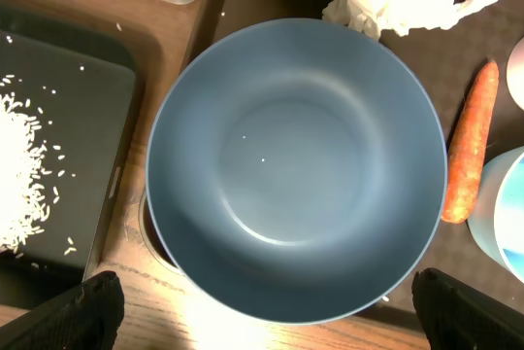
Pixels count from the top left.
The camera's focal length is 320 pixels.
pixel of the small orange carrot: (466, 141)
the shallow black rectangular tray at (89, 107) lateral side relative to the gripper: left
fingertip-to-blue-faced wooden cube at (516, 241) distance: can't see any blue-faced wooden cube
